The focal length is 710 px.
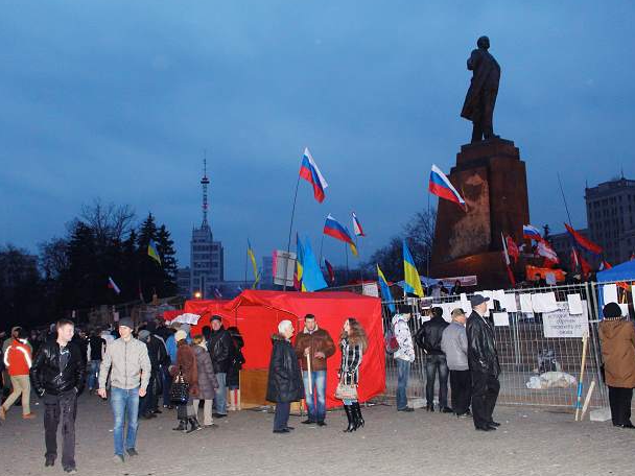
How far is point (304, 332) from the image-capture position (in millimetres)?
10793

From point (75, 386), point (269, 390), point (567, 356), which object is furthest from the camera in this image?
point (567, 356)

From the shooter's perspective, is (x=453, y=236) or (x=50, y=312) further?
(x=50, y=312)

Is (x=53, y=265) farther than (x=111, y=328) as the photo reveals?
Yes

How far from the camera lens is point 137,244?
61.6 meters

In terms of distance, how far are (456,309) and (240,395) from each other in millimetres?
5141

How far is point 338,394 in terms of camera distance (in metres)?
9.82

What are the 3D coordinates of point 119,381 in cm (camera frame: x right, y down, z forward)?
(-224, 163, 797)

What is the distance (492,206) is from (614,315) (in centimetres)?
1503

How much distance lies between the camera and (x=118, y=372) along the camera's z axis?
26.2 ft

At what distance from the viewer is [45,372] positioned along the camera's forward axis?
757cm

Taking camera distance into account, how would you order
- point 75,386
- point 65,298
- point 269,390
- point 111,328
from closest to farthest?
point 75,386 → point 269,390 → point 111,328 → point 65,298

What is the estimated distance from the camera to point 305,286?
1701cm

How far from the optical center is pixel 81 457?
8381mm

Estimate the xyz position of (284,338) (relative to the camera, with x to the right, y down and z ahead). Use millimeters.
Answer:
(-481, 1473, 10327)

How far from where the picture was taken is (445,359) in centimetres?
1166

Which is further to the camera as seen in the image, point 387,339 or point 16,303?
point 16,303

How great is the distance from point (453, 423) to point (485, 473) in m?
3.56

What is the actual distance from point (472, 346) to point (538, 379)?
4.13 metres

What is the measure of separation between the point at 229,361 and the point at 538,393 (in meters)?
5.49

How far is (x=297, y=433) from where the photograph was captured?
9967 millimetres

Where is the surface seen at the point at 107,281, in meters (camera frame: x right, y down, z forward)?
(-16.61, 3.42, 55.46)

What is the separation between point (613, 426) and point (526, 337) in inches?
289
